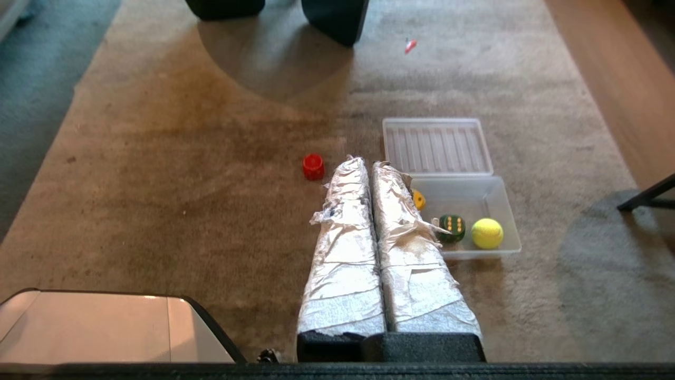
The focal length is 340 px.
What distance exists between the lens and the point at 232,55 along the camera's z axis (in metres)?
1.078

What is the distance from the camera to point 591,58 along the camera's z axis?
3.613 feet

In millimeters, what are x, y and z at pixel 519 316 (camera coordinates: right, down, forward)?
(384, 259, 715)

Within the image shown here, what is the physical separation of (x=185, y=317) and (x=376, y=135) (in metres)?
0.651

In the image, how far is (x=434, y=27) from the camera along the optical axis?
116.1 centimetres

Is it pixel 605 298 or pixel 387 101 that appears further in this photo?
pixel 387 101

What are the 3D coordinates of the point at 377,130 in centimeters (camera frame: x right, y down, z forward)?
(10.8, -17.5, 93.9)

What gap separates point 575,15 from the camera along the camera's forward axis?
1212 millimetres

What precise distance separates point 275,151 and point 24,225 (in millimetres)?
616

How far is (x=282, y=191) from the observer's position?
84.7cm

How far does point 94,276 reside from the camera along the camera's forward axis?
0.747 m

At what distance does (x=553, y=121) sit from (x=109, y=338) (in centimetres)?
113.6

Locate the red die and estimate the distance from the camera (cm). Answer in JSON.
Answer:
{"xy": [314, 167], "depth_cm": 84.0}

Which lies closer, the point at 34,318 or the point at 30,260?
the point at 34,318

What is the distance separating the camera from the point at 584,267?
0.767m

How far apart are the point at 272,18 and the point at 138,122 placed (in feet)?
1.862

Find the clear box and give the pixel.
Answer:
(492, 197)

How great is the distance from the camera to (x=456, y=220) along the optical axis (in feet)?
2.469

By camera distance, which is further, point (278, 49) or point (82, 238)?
point (278, 49)
